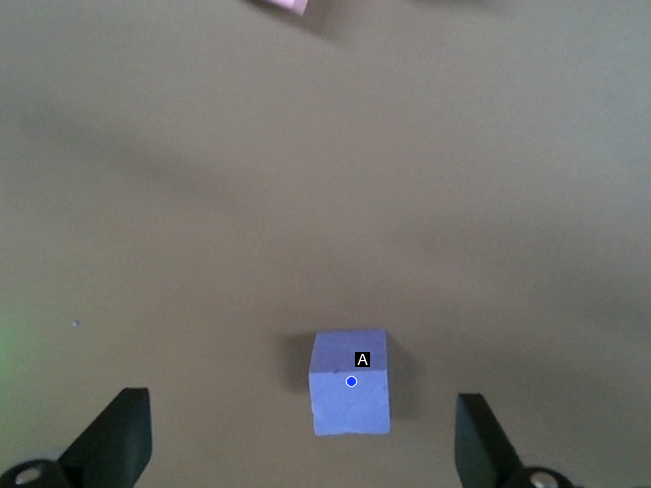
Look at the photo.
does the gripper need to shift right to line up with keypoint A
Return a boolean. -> True
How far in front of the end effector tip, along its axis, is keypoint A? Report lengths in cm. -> Approx. 21.9 cm.
